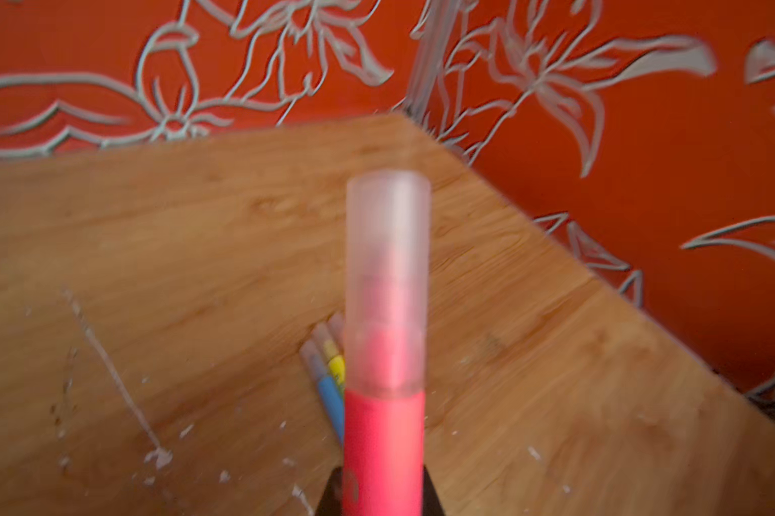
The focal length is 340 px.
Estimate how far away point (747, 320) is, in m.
0.445
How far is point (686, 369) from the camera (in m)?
0.413
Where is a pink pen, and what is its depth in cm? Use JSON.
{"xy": [388, 196], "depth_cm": 5.5}
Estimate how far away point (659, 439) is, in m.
0.341
